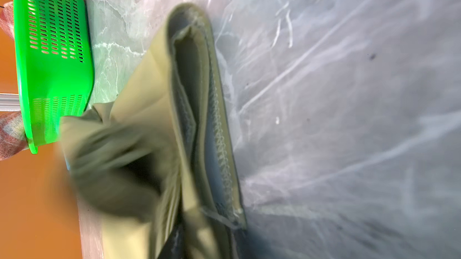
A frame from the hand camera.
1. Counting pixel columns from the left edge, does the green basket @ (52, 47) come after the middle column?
No.
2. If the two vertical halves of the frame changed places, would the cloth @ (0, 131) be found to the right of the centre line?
Yes.
